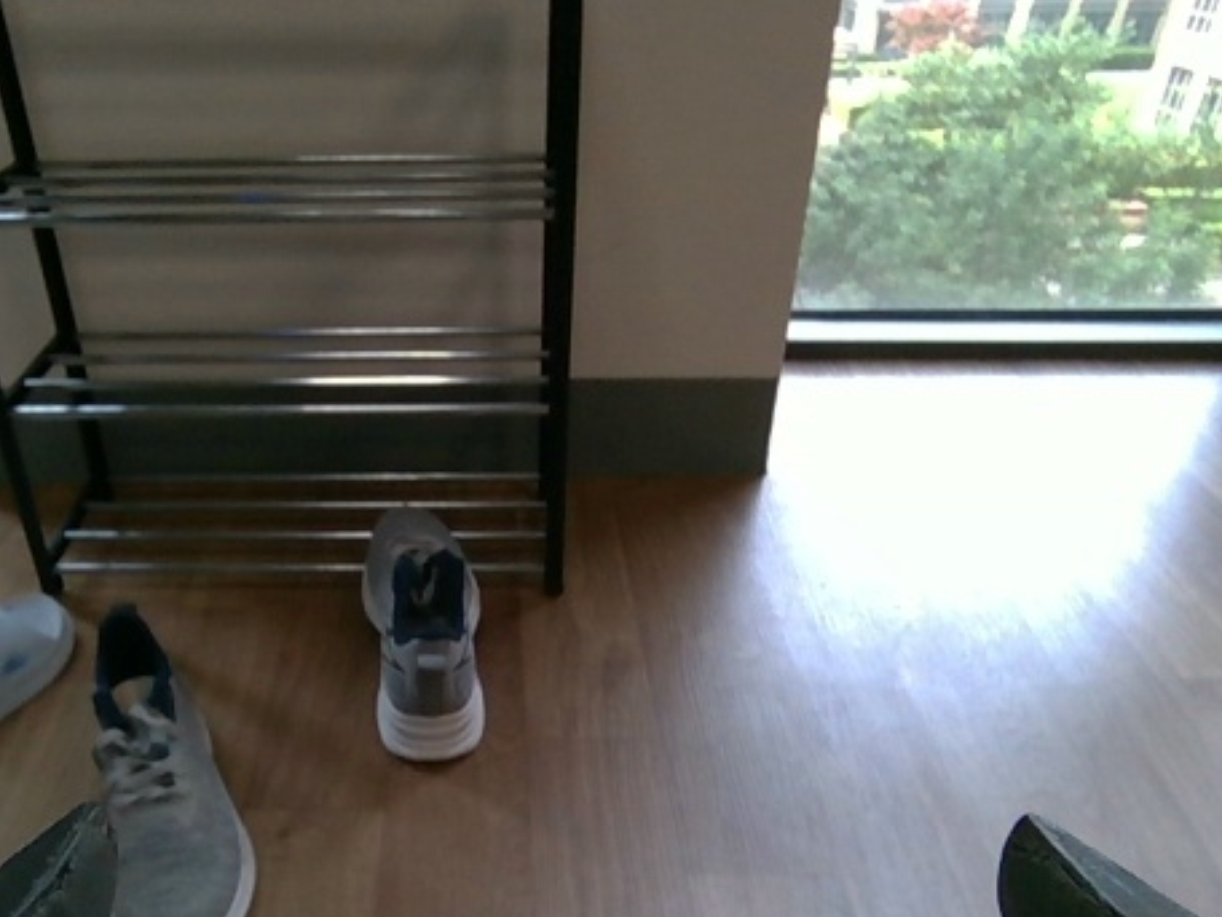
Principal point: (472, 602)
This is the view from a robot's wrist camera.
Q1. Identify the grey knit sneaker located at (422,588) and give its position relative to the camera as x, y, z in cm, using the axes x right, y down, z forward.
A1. [-4.1, -1.2, 85.8]

